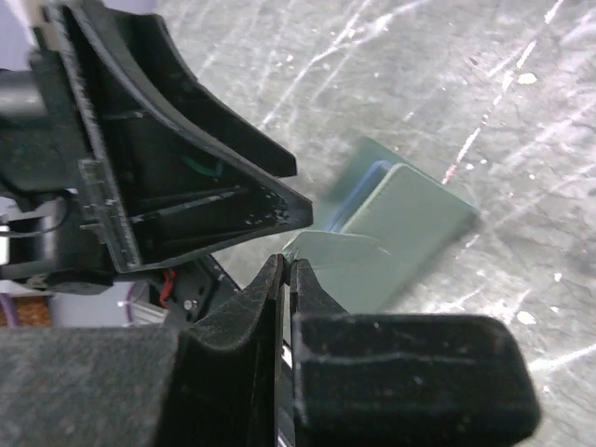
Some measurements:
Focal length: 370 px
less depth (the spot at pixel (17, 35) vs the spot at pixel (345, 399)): the spot at pixel (345, 399)
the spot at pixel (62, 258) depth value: 31 cm
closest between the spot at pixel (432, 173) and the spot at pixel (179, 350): the spot at pixel (179, 350)
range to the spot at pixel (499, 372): 3 cm
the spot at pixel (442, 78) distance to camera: 25 cm
